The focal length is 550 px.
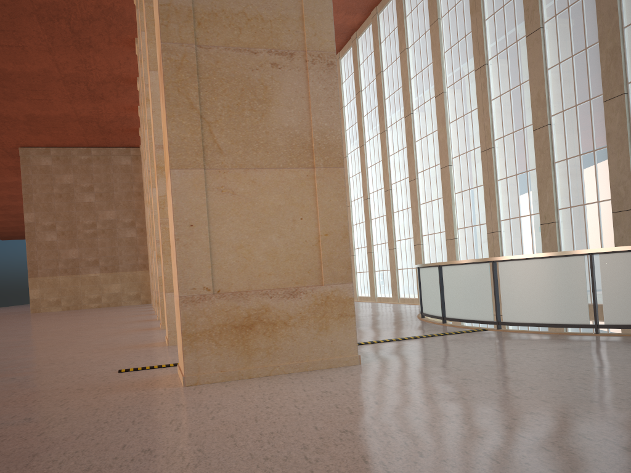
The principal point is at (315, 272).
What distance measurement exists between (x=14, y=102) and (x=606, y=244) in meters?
44.4

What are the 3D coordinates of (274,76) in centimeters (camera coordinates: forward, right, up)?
(942, -71, 339)

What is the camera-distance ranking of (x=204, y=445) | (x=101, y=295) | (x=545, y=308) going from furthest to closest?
(x=101, y=295) → (x=545, y=308) → (x=204, y=445)

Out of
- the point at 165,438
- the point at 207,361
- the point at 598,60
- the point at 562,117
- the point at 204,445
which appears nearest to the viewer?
the point at 204,445

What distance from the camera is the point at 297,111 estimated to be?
31.3 ft

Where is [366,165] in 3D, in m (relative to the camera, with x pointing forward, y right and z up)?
(35.36, 3.30, 6.93)

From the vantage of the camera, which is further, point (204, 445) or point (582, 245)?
point (582, 245)

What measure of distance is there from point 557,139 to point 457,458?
17.6 m

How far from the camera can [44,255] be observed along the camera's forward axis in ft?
188

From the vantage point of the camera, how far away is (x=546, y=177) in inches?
777

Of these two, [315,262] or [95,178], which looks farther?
[95,178]

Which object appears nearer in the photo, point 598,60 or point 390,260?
point 598,60

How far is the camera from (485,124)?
23.0 m

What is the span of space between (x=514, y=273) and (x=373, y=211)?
22643mm

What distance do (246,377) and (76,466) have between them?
410 cm

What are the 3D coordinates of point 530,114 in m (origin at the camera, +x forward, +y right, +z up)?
(20.53, 8.11, 5.93)

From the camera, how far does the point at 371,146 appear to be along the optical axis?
34574 mm

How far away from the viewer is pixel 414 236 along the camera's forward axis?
29.7 meters

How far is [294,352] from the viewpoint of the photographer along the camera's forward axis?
9345 millimetres

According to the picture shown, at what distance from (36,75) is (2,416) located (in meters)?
38.2

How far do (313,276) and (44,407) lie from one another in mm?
4629

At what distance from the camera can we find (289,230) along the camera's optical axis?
30.9 ft

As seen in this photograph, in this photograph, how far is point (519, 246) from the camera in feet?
71.1
